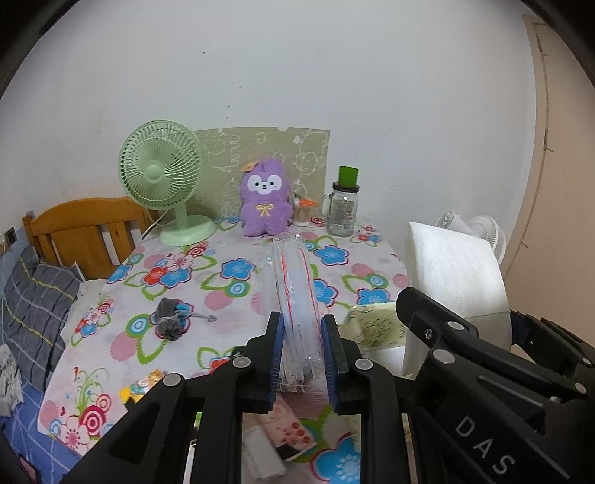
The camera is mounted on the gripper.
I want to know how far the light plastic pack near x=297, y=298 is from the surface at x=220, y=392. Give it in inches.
About 3.2 in.
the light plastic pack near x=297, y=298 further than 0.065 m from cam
Yes.
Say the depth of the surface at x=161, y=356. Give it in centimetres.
About 27.5 cm.
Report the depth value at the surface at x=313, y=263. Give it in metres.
About 0.507 m.
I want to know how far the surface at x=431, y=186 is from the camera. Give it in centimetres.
About 71.5 cm.
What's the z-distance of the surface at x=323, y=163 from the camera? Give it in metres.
About 0.653 m.
